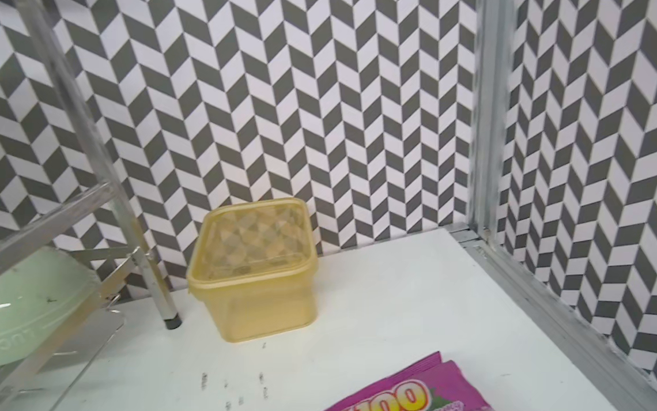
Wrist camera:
(1) What is the distance between the camera and the surface at <340, 38> (mm)? Return JSON.
Solution: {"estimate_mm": 454}
(2) Distance of the surface at <287, 221> from the lens (mm)? Return JSON.
Solution: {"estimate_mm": 472}
(3) Pick the farther one: the surface at <25, 367> or the surface at <329, 278>. Return JSON.
Solution: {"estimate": "surface at <329, 278>"}
(4) Please compute the straight-line distance between the surface at <329, 278> and the surface at <325, 46>. Give it in mm. Return JSON.
Solution: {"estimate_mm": 240}
(5) depth from camera for the surface at <325, 46>
Give it in mm. Return JSON.
Solution: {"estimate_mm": 455}
(6) Looking from the camera, how much further away is the surface at <393, 48> than the surface at <314, 332> (mm)? Return JSON.
Solution: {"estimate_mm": 102}
(7) How far is it from the surface at <287, 221> over to the surface at <25, 367> (mm)? Return JSON.
Solution: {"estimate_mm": 279}
